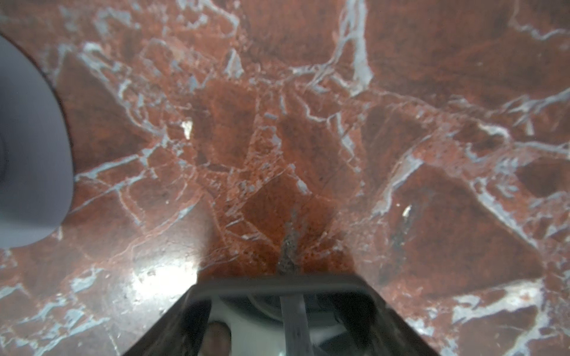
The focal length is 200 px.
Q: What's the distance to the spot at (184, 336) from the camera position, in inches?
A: 2.9 in
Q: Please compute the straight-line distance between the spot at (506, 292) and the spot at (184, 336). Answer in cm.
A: 16.0 cm
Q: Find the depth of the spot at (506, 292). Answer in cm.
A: 10.8 cm
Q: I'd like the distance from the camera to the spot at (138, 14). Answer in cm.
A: 7.1 cm
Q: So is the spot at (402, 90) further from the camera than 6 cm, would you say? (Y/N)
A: Y
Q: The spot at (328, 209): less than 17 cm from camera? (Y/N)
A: Y
